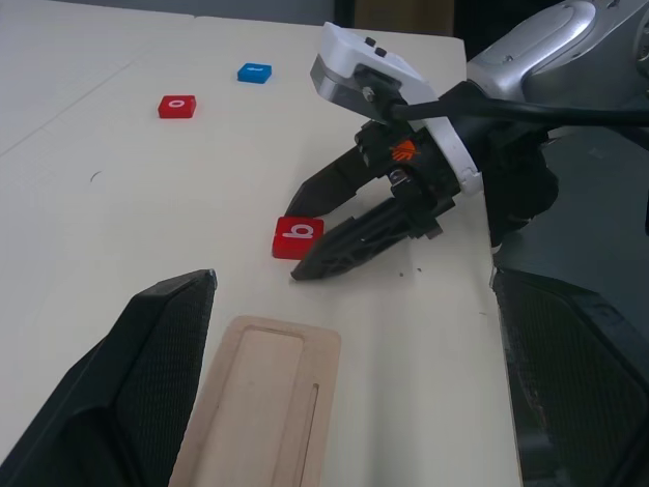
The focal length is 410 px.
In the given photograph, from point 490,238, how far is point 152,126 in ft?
1.030

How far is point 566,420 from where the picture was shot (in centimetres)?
7.1

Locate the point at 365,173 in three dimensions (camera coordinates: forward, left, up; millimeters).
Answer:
(262, -26, 45)

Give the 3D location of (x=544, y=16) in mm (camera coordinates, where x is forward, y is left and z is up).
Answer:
(218, -119, 123)

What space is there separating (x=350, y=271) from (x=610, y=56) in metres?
0.175

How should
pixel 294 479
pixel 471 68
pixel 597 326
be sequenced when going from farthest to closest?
pixel 471 68 > pixel 294 479 > pixel 597 326

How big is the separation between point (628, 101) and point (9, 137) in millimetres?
467

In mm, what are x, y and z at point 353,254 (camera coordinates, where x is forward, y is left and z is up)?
(235, -16, -7)

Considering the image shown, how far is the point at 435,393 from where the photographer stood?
0.207 m

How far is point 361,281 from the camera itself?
0.251m

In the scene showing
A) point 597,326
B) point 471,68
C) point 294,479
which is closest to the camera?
point 597,326

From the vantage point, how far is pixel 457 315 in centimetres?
23.8

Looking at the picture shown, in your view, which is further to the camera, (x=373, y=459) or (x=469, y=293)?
(x=469, y=293)

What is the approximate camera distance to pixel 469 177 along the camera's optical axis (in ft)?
0.701

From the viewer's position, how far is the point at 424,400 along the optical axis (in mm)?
204

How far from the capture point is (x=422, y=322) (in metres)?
0.234

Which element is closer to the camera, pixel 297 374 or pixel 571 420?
pixel 571 420

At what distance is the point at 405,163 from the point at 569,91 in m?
0.089

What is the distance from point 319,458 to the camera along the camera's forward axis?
6.95 inches

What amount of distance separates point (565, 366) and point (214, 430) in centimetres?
16.1

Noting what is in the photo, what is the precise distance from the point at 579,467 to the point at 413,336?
160mm

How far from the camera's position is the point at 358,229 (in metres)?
0.229
